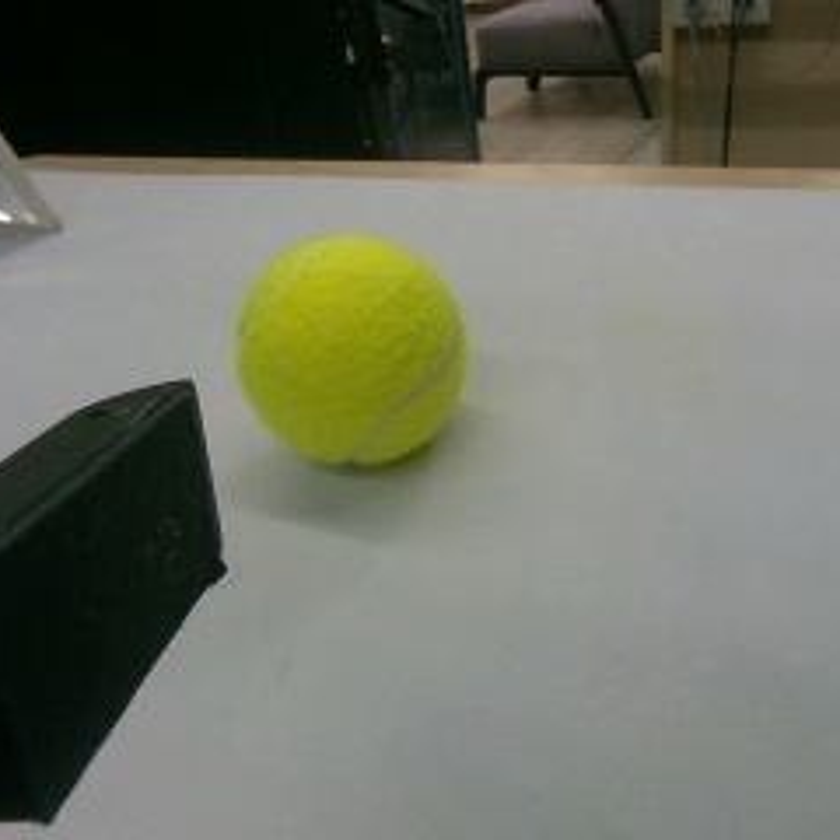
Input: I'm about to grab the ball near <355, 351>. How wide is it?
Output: 6.1 centimeters.
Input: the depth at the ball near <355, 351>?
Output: 19.2 centimeters.
